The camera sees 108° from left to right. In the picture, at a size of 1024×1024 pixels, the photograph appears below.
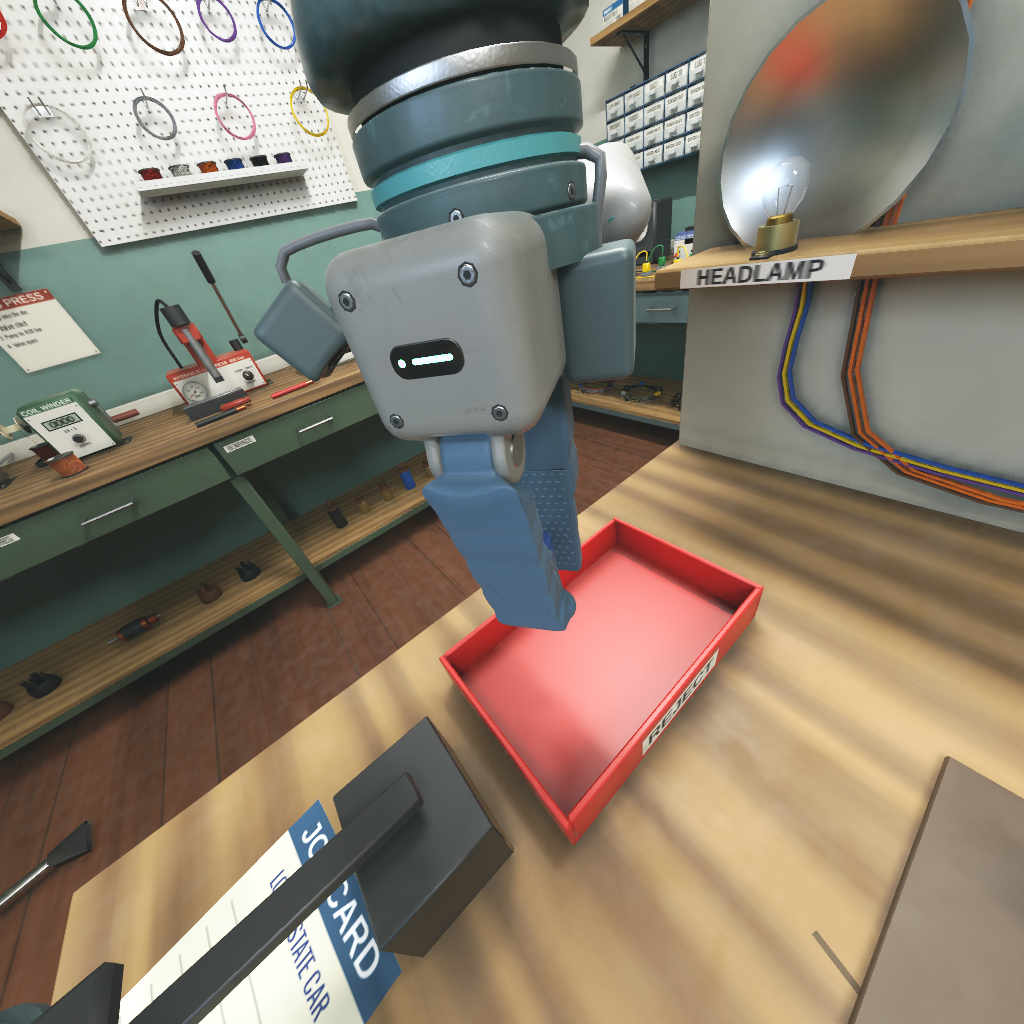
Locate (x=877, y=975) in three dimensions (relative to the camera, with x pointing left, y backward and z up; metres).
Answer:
(-0.146, -0.147, -0.186)

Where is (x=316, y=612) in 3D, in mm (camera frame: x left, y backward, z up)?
(828, -1556, -426)

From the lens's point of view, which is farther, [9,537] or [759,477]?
[9,537]

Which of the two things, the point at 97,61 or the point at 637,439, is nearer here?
the point at 97,61

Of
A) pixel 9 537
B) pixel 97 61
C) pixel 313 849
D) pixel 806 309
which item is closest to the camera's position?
pixel 313 849

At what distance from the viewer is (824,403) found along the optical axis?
340 millimetres

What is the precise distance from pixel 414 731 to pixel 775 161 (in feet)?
1.558

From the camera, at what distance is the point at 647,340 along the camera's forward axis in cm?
227.7

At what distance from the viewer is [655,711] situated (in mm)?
211

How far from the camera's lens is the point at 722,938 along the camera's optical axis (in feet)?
0.541

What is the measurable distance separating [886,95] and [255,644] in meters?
1.955

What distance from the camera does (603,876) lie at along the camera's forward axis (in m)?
0.188

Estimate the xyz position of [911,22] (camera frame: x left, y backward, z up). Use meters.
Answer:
(-0.223, -0.205, 0.274)

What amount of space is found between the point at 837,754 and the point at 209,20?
2260mm

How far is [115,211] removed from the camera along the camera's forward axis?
1.190 metres

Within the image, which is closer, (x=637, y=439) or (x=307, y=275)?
(x=307, y=275)

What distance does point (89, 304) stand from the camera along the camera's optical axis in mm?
1243

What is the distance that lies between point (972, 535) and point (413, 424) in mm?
443

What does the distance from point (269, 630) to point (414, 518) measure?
797 mm

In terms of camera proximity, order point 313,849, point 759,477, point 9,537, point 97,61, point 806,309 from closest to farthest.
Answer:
point 313,849 < point 806,309 < point 759,477 < point 9,537 < point 97,61

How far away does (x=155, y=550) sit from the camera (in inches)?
62.91

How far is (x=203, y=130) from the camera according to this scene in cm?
124.0

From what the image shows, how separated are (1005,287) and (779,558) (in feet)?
0.715
